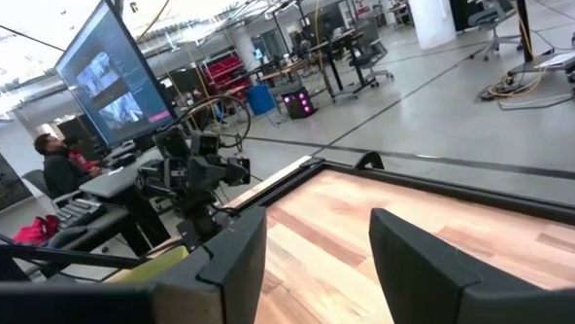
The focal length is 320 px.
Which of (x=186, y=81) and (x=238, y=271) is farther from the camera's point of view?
(x=186, y=81)

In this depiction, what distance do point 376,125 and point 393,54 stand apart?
10.863 feet

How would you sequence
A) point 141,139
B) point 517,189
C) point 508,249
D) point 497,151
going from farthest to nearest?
point 497,151 > point 517,189 > point 141,139 > point 508,249

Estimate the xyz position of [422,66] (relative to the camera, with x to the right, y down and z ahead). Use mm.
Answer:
(2297, -1613, 5343)

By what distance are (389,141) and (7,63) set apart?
5231 millimetres

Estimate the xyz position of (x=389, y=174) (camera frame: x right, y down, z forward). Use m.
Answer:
(0.229, 0.028, 0.703)

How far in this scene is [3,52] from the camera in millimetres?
4370

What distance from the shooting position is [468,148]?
2487mm

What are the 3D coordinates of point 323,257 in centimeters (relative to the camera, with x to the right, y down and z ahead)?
(6.5, 17.1, 56.5)

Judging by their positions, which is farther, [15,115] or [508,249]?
[15,115]

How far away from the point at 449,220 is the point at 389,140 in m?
2.824

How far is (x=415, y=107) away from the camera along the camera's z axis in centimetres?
376.3

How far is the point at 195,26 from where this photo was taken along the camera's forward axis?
5418 millimetres

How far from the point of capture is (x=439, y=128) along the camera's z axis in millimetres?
2996

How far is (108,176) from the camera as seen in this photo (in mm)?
1426

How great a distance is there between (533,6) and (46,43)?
23.838 ft

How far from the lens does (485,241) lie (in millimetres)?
449

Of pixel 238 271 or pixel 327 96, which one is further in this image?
pixel 327 96

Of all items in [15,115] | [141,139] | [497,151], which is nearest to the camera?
[141,139]

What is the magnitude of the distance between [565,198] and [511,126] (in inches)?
41.78

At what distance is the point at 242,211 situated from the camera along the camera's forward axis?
2.755 feet

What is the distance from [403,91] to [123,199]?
421.5 cm

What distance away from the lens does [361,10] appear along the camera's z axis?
608.7 centimetres
